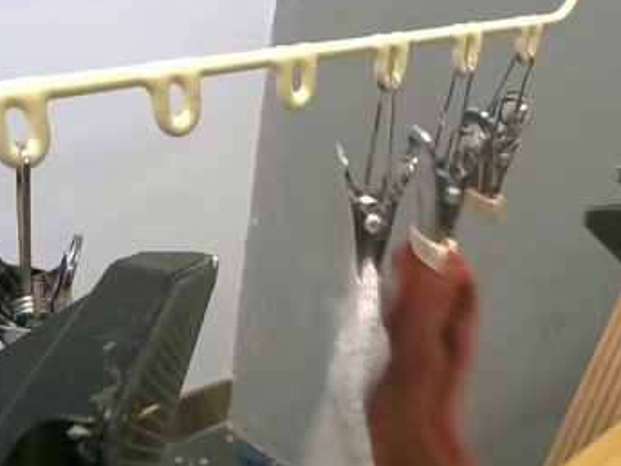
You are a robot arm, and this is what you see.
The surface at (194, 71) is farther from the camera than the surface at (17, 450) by three inches.
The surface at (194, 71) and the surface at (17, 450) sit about three inches from each other.
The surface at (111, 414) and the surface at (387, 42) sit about five inches from each other.
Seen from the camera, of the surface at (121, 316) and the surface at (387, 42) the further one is the surface at (387, 42).
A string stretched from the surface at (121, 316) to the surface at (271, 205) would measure thirty-five inches.
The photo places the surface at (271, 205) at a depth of thirty-eight inches.
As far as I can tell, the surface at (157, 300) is three inches from the camera.
